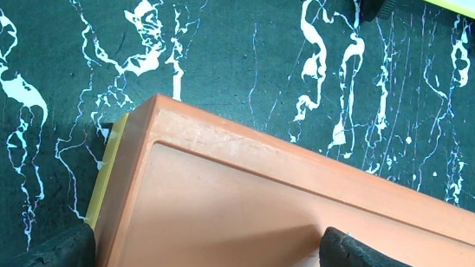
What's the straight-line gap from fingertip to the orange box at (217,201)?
0.8 in
